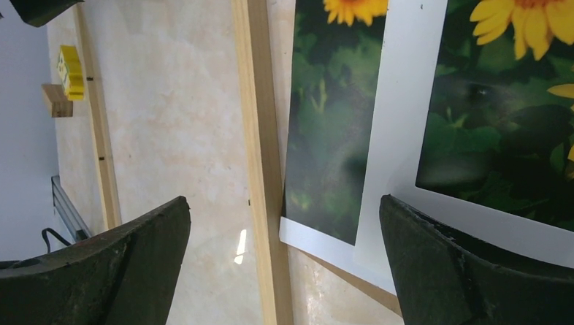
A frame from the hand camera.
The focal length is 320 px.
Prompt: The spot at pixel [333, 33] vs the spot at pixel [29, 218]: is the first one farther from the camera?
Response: No

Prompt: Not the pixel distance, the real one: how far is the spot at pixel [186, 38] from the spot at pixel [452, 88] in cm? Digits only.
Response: 21.0

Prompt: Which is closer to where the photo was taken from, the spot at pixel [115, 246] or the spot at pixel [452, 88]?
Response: spot at pixel [115, 246]

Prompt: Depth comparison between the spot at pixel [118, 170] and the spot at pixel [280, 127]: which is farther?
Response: spot at pixel [118, 170]

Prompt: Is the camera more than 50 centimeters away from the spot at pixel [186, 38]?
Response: No

